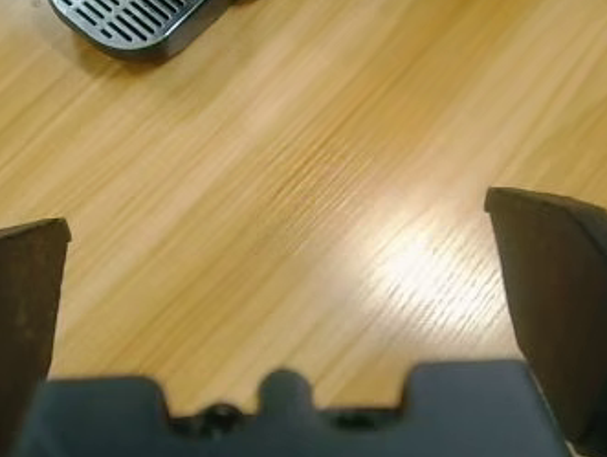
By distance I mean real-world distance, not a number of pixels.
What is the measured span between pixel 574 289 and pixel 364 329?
208mm

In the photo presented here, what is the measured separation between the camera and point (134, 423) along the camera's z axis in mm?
55

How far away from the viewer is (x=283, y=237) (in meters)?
0.309

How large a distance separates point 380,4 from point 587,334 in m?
0.313

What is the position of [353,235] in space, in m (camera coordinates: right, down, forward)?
(0.028, 0.004, 0.314)

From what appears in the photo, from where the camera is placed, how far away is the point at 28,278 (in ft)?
0.346

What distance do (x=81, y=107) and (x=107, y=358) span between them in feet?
0.486

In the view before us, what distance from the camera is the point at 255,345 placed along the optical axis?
11.38 inches

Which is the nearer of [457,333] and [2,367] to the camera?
[2,367]

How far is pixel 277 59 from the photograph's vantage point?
341 millimetres

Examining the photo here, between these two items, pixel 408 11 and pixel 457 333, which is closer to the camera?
pixel 457 333

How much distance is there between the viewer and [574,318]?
9.5 centimetres

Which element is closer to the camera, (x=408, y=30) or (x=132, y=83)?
(x=132, y=83)

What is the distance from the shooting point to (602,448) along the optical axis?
9.0 centimetres

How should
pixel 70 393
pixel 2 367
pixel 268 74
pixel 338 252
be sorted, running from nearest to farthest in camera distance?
pixel 70 393 → pixel 2 367 → pixel 338 252 → pixel 268 74

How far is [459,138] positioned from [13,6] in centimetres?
28.4

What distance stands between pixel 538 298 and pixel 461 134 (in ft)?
0.809

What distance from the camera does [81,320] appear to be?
0.929 ft

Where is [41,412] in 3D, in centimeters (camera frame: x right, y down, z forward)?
(-2.8, 2.0, 5.6)

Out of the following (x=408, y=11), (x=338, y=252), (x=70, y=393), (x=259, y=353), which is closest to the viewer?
(x=70, y=393)

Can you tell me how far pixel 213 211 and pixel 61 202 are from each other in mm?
86

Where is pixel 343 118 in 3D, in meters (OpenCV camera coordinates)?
(0.024, -0.066, 0.334)

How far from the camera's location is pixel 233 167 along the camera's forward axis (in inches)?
12.52
